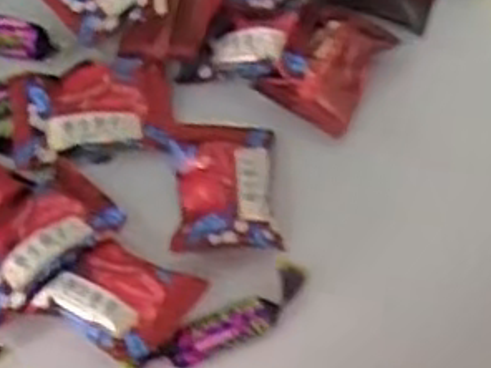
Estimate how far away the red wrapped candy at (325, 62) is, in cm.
49.6
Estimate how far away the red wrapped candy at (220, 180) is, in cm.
46.3
